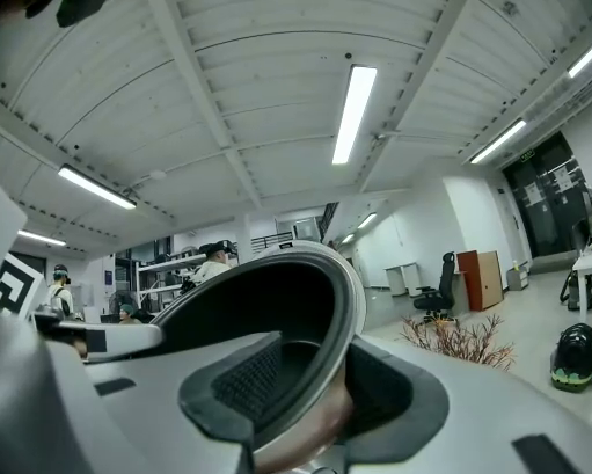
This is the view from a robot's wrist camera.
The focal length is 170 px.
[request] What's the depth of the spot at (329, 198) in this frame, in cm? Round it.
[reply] 336 cm.
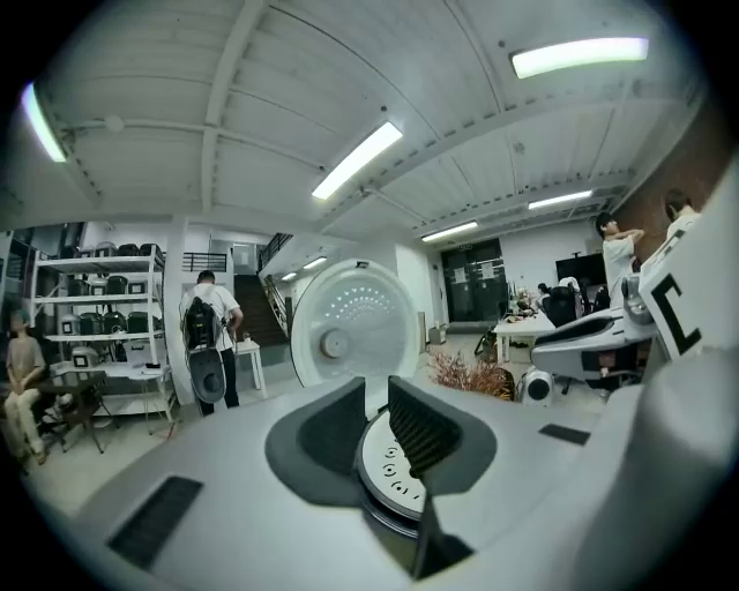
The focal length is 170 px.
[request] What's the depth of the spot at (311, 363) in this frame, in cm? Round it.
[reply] 22 cm.
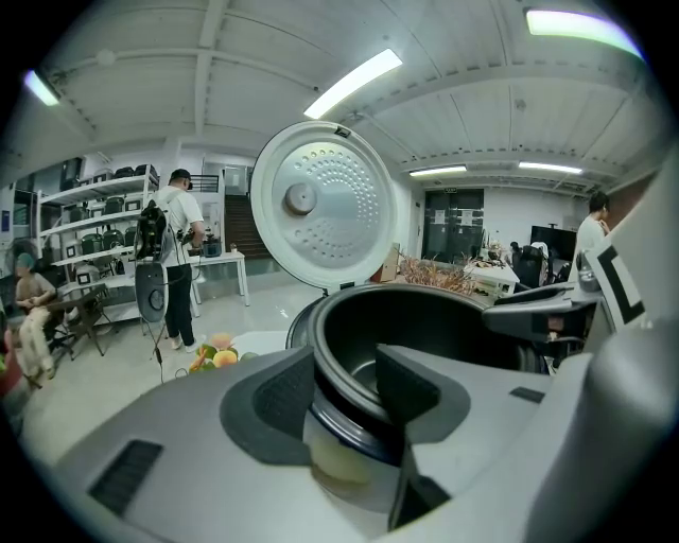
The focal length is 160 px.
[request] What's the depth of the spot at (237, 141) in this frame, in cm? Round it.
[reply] 192 cm.
